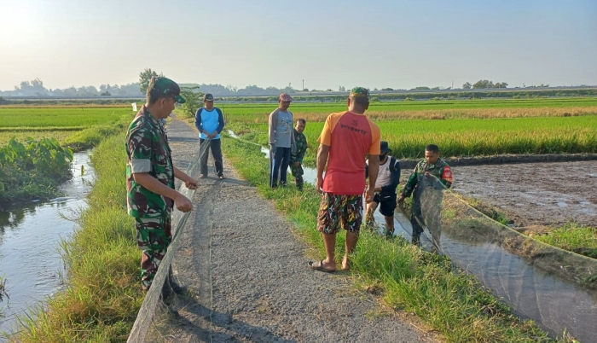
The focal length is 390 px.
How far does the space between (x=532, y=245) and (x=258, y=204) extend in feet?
13.3

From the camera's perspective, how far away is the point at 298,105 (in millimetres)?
54031

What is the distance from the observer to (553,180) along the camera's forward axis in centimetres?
1088

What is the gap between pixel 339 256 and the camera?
4223 millimetres

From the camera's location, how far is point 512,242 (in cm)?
369

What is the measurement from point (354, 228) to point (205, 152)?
14.9ft

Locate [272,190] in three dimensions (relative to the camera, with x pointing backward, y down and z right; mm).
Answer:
(-6973, 339, -459)

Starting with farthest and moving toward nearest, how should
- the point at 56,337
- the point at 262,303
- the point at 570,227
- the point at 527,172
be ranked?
the point at 527,172 > the point at 570,227 > the point at 262,303 > the point at 56,337

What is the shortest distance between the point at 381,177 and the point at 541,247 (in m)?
1.97

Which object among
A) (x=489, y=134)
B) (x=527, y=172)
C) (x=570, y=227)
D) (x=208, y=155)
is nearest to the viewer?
(x=570, y=227)

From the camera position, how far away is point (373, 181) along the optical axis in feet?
12.5

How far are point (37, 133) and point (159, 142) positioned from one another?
69.6 feet

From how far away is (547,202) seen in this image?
8.53 m

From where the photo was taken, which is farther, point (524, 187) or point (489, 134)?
point (489, 134)

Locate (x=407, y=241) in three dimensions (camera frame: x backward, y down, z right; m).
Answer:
(-5.04, 0.89, 1.39)

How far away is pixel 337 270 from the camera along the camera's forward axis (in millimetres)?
3984

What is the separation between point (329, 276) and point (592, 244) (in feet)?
12.5

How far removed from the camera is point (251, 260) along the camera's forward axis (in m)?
4.22

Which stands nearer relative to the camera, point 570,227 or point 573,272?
point 573,272

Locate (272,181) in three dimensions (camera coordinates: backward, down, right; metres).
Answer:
(-7.10, 0.18, -0.47)

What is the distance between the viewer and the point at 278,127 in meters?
6.56

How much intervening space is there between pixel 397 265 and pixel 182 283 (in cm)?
189

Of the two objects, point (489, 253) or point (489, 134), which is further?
point (489, 134)
